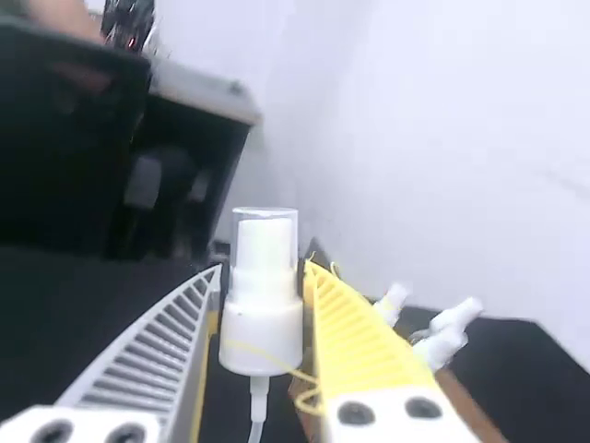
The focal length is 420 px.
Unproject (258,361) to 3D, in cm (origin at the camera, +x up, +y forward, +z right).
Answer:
(-4.1, 12.0, -0.7)

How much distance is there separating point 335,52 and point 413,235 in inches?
28.28

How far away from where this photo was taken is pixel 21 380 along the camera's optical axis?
339 mm

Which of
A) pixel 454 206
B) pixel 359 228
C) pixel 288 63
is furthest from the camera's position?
pixel 288 63

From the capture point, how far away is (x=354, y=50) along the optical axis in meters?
1.325

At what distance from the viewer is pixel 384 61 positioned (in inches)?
47.07

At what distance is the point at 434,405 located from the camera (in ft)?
0.254

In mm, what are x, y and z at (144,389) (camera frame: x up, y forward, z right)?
(-34, 82, -27)

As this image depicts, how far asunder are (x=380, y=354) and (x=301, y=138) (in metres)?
1.507

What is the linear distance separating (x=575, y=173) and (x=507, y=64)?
0.890ft

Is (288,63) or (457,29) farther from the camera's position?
(288,63)

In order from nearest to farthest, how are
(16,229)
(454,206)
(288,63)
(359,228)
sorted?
(16,229) → (454,206) → (359,228) → (288,63)

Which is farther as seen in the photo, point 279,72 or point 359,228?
point 279,72

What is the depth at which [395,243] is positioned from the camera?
1.104 meters

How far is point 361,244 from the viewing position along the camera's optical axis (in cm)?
124.8

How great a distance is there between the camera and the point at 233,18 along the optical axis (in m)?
1.542

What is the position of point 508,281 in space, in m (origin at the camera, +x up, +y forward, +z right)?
(-0.123, 0.800, 0.427)

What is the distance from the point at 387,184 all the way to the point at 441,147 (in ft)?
0.662

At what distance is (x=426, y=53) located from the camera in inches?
41.36

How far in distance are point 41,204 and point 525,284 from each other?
85.5 cm

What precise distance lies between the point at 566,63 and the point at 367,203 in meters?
0.606

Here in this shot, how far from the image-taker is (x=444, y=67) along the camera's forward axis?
99.0 centimetres

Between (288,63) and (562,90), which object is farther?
(288,63)
